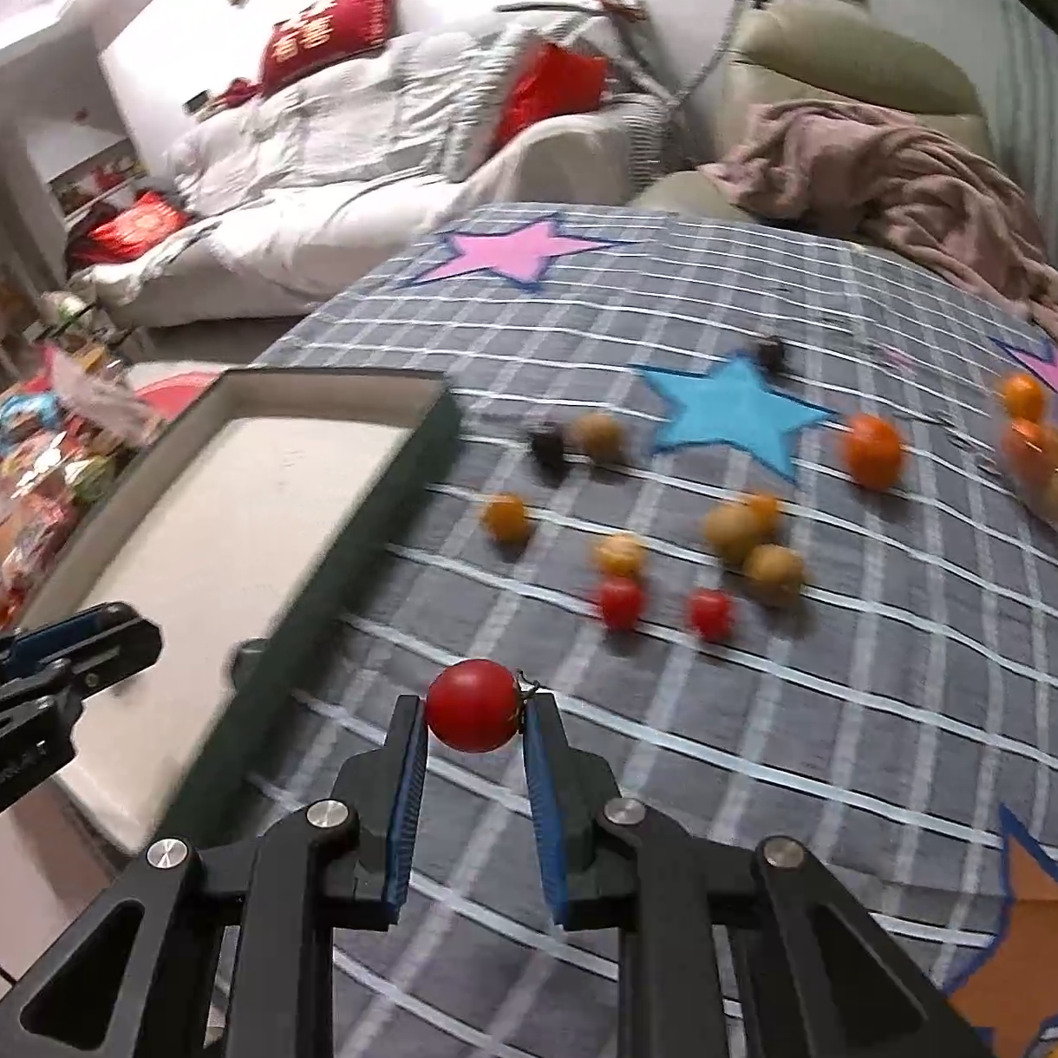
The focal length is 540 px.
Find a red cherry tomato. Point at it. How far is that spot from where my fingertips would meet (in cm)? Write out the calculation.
Where the fingertips would meet: pixel (476, 726), depth: about 12.9 cm
Red cherry tomato: pixel (473, 700), depth: about 11.4 cm
Ahead = object depth - fingertip depth = 11.4 - 12.9 = -1.5 cm
Right of the fingertips: about -0.1 cm
Down from the fingertips: about -1.0 cm
Total distance = sqrt(ahead^2 + right^2 + down^2) = sqrt((-1.5)^2 + (-0.1)^2 + (-1.0)^2) = 1.8 cm
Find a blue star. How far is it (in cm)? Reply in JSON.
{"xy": [728, 402], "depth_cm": 27.8}
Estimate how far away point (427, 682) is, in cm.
21.6
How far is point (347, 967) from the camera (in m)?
0.152
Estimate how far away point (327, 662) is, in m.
0.231
